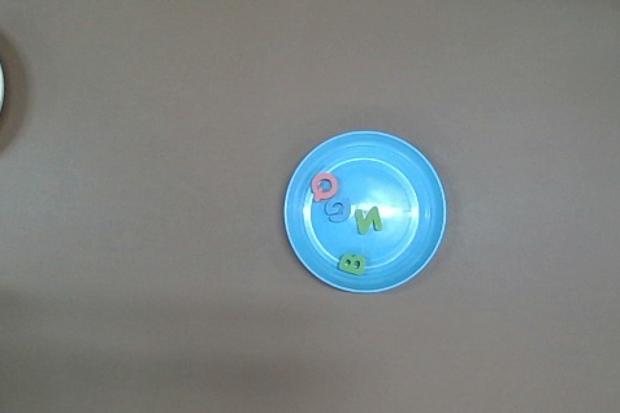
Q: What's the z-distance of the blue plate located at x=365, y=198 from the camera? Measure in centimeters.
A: About 63.2 cm.
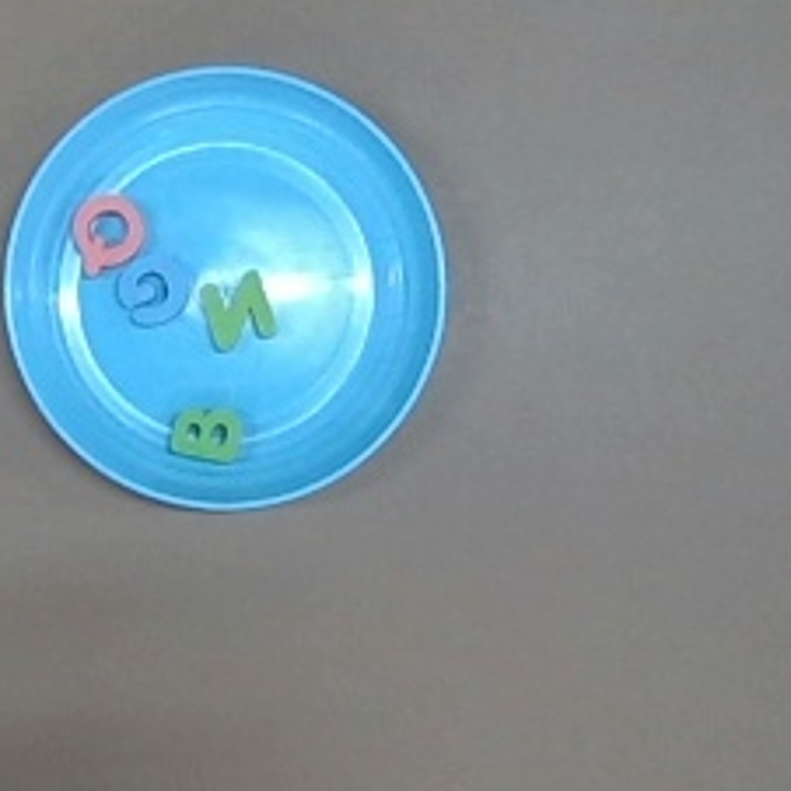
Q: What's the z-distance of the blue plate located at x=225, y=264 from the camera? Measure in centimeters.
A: About 62.5 cm.
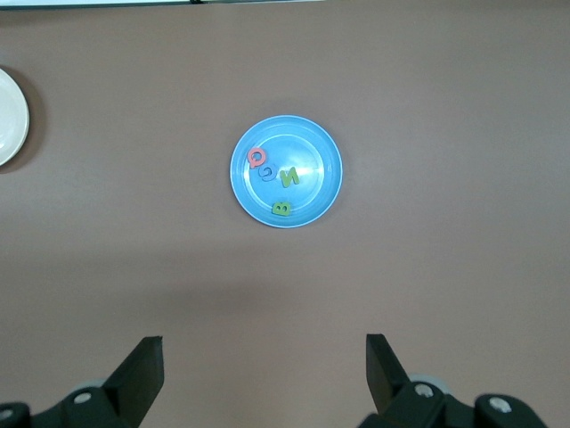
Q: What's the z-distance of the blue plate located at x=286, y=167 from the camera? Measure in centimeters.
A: About 62.4 cm.
